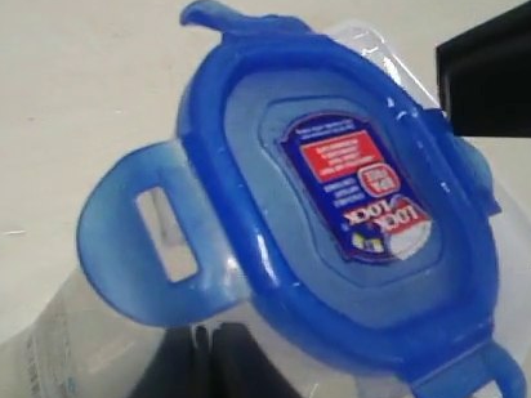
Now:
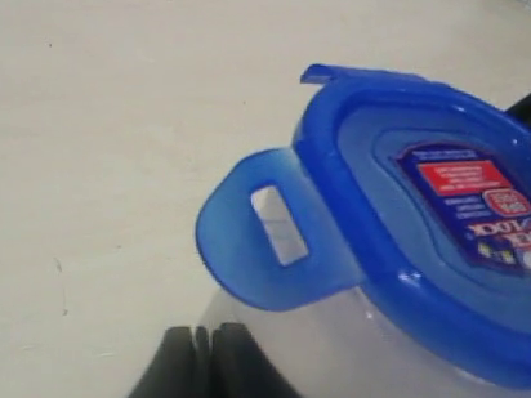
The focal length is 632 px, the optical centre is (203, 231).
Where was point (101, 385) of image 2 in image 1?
[6, 266]
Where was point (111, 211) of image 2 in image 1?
[26, 76]
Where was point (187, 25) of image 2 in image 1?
out of view
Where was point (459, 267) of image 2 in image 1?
[333, 264]
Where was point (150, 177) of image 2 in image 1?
[71, 37]
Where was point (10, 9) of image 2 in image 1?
out of view
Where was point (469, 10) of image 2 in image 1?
out of view
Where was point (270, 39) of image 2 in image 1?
out of view
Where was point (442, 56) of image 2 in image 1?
out of view
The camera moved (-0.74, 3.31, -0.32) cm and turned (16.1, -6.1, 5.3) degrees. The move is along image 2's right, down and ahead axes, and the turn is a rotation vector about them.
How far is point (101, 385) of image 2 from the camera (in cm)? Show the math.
Same point in image 1: (6, 266)
Lens distortion: small
With the camera's turn undone = (6, 266) rotated by (-16.1, 6.1, -5.3) degrees = (81, 464)
Parallax in y = 464 - 385 = 79 px
Pixels from centre = 464 - 231 = 233 px
Depth = (focal length * move down - pixels from centre * move ahead) / parallax = (632 * 3.31 - 233 * (-0.32)) / 79 = (2091.92 - (-74.56)) / 79 = 2166.48 / 79 = 27.4 cm
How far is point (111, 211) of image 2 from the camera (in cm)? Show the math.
Same point in image 1: (26, 76)
Lens distortion: small
With the camera's turn undone = (26, 76) rotated by (-16.1, 6.1, -5.3) degrees = (96, 271)
Parallax in y = 271 - 211 = 60 px
Pixels from centre = 271 - 231 = 40 px
Depth = (focal length * move down - pixels from centre * move ahead) / parallax = (632 * 3.31 - 40 * (-0.32)) / 60 = (2091.92 - (-12.8)) / 60 = 2104.72 / 60 = 35.1 cm
